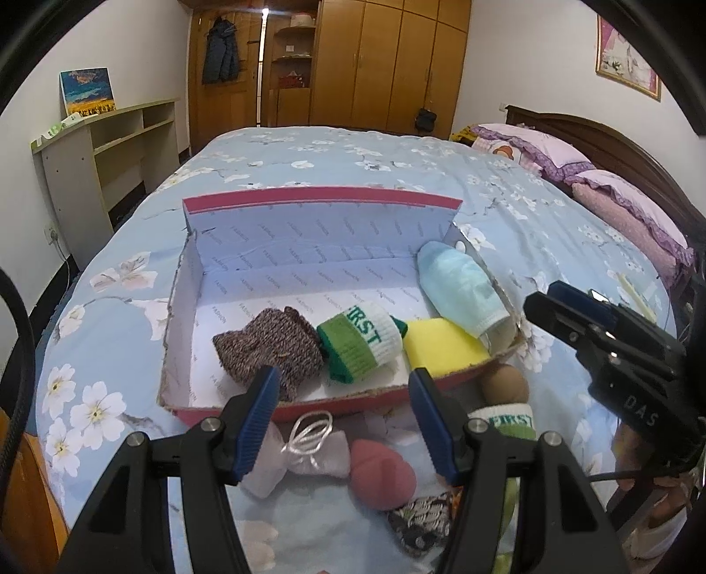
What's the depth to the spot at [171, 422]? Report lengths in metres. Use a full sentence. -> The z-distance from the camera to the spot at [171, 422] is 0.159 metres.
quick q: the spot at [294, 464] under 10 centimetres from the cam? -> no
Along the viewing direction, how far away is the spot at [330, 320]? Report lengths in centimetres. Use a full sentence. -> In camera coordinates, the spot at [330, 320] has a depth of 21.2 centimetres.
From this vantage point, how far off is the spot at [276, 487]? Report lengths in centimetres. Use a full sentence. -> The spot at [276, 487] has a depth from the camera of 14.6 centimetres.
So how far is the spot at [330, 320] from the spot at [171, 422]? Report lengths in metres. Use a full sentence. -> Between the spot at [330, 320] and the spot at [171, 422], the distance is 0.150 metres.
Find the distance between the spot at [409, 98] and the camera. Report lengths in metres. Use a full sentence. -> From where the picture was taken, the spot at [409, 98] is about 2.237 metres away.
